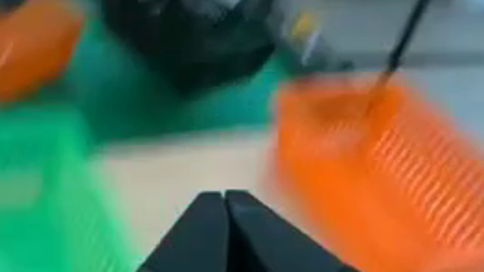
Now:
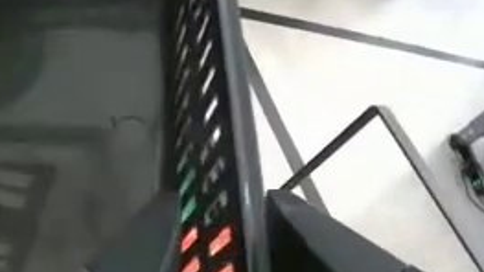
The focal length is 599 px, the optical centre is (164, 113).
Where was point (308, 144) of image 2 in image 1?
hidden
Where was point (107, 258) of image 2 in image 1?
on the gripper
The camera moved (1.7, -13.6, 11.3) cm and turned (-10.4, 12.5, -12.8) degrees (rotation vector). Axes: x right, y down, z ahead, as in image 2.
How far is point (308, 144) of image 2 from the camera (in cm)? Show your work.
Match in image 1: hidden, so can't triangulate
Depth ≈ 195.0 cm
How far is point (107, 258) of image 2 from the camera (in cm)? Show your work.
Match in image 1: it moves with the camera, so can't triangulate
Depth ≈ 7.6 cm
